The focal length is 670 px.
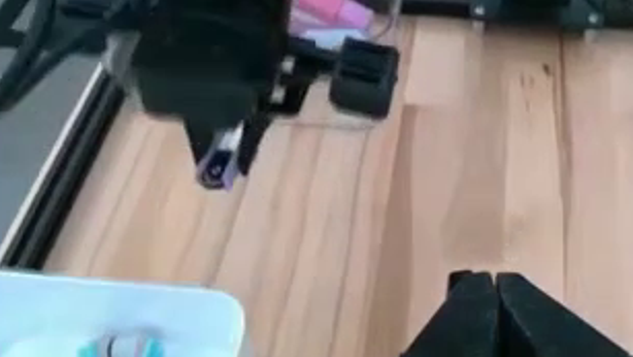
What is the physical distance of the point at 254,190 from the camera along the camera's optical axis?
55.5 centimetres

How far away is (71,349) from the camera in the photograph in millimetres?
485

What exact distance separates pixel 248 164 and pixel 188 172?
0.160m

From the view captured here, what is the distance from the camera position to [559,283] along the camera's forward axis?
46.7 centimetres

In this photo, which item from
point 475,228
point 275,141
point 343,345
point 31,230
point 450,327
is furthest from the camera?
point 275,141

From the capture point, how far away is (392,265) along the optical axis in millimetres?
497

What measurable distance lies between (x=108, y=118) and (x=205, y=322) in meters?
0.255

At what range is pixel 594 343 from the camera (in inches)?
2.89

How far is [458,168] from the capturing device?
540 millimetres

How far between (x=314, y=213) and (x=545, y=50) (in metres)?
0.273

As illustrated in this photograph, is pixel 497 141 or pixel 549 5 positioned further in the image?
pixel 549 5

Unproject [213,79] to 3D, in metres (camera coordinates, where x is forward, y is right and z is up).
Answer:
(0.307, -0.044, 0.043)

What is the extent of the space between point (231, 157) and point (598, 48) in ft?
1.247

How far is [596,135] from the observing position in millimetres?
541

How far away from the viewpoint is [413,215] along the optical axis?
20.49 inches

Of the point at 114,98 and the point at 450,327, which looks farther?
the point at 114,98

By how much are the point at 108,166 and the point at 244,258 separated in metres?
0.152

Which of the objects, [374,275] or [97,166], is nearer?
[374,275]

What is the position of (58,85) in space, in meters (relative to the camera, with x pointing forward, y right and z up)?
(1.917, -0.668, 0.245)

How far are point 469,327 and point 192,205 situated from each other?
0.487 metres

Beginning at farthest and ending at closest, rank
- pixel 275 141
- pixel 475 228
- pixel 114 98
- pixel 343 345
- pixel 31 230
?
pixel 114 98 > pixel 275 141 > pixel 31 230 > pixel 475 228 > pixel 343 345

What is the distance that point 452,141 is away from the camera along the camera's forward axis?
559mm

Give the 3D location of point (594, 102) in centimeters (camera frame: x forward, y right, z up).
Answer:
(56.3, 24.7, 6.8)
